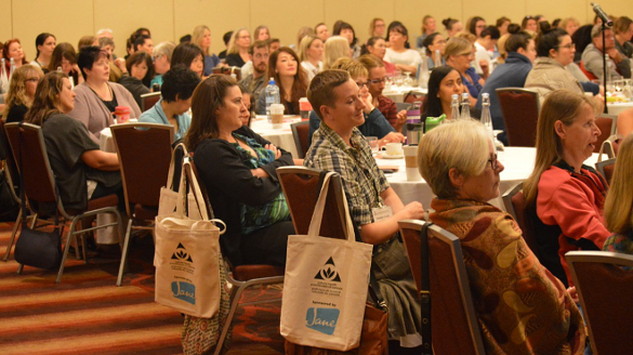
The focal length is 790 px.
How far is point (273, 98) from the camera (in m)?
6.715
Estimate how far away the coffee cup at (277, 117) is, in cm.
589.5
